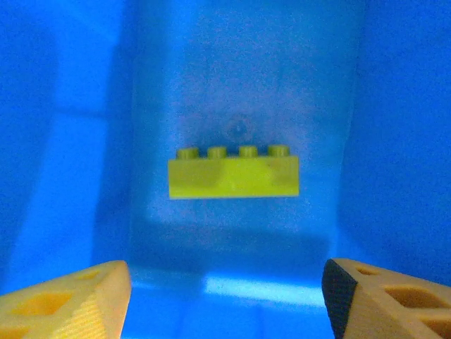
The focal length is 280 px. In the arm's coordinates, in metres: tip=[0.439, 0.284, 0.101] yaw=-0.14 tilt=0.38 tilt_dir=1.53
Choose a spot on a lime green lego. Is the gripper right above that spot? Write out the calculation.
Lime green lego: pixel (233, 173)
Spot straight below the gripper: (230, 217)
Gap right in the picture ≈ 0.002 m
Gap up in the picture ≈ 0.030 m
Picture right, in the arm's axes = (cos(yaw), sin(yaw)) = (cos(-0.14), sin(-0.14)) = (0.990, -0.140)
Picture up, in the arm's axes = (-sin(yaw), cos(yaw)) = (0.140, 0.990)
Move = gap right · picture right + gap up · picture up = 0.002 · (0.990, -0.140) + 0.030 · (0.140, 0.990) = (0.006, 0.029) m
New position = tip + move = (0.439, 0.284) + (0.006, 0.029) = (0.445, 0.313) m
Length of the move = √(0.006² + 0.029²) = 0.030 m
Lined up (within 0.02 m)? 0.030 ≥ 0.02, so no
